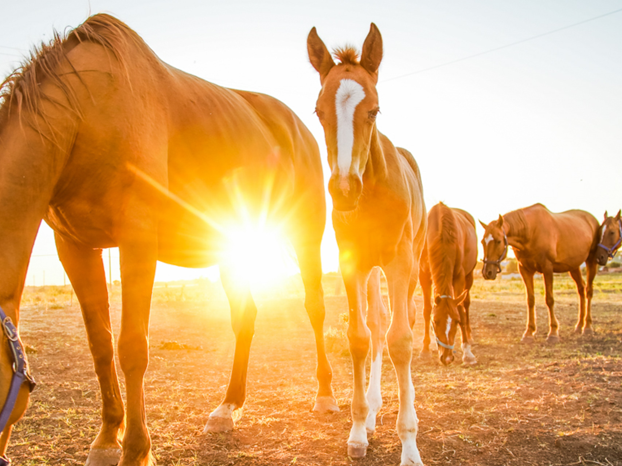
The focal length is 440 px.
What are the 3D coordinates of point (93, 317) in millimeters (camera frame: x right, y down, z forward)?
(-1556, 603, 3105)

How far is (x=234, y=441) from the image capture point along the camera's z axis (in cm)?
343

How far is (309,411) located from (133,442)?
2.13 metres

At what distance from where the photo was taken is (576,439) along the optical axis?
345 cm

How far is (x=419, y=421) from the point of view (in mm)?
3891

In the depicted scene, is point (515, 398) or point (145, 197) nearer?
point (145, 197)

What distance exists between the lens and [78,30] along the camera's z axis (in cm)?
296

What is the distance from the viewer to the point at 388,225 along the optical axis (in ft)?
11.5

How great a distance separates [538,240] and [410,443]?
981cm

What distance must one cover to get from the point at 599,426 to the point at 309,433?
8.01 feet

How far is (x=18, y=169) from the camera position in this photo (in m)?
2.23

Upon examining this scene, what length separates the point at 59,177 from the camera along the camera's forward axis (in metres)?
2.50

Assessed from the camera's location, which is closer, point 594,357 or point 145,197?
point 145,197

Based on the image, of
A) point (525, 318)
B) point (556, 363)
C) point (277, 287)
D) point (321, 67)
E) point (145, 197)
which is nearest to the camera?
point (145, 197)

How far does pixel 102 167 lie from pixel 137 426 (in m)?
1.54

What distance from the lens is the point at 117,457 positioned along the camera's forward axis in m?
2.91

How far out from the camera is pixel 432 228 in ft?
25.5

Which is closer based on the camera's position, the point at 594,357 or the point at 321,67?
the point at 321,67

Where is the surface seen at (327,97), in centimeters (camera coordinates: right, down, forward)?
(12, -97, 312)

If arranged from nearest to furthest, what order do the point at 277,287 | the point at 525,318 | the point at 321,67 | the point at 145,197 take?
the point at 145,197
the point at 321,67
the point at 525,318
the point at 277,287

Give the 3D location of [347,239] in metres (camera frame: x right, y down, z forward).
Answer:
(0.31, 0.05, 3.70)

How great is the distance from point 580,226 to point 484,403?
10244 millimetres

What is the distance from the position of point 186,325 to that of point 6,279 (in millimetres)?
10247
